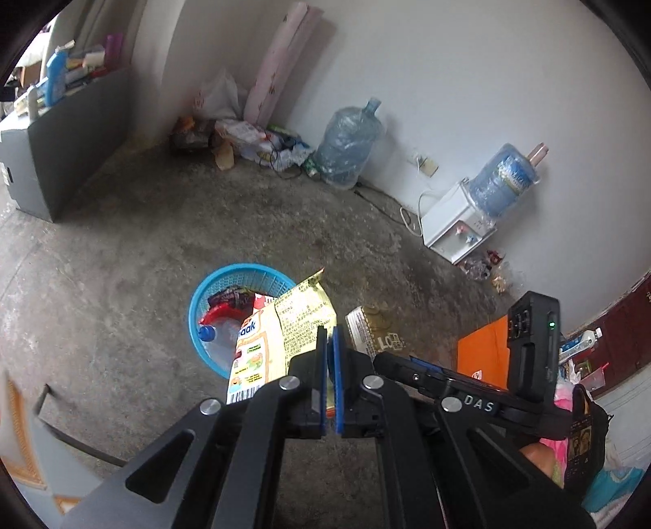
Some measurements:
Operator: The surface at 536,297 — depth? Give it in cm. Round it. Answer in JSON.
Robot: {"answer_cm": 13}
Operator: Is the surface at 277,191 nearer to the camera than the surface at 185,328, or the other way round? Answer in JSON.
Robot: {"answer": "surface at 185,328"}
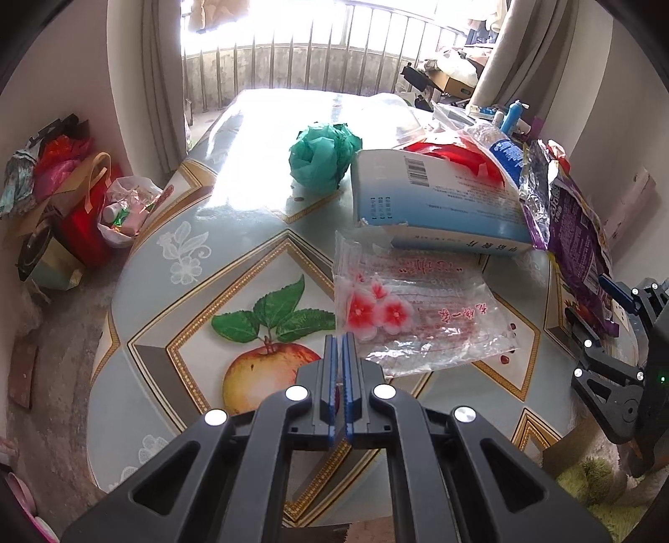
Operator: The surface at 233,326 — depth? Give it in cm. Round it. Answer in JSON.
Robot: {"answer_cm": 13}
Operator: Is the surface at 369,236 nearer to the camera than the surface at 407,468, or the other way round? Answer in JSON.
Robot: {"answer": "surface at 407,468"}
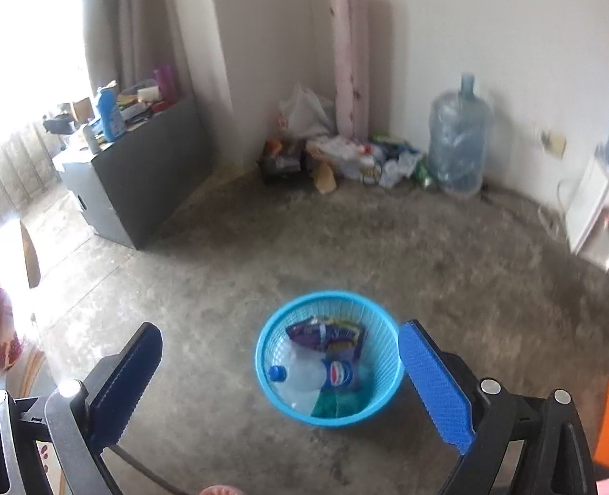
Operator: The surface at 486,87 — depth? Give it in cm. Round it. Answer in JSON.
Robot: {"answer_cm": 89}
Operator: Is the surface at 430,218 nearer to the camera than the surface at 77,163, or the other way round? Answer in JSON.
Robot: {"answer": "surface at 77,163"}
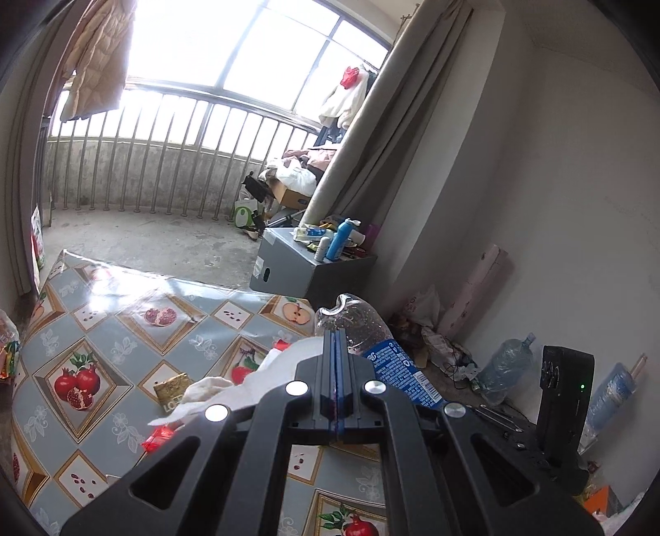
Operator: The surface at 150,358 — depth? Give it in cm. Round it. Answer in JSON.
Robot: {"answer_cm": 30}
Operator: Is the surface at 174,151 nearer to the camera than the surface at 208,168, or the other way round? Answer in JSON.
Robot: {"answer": "surface at 174,151"}
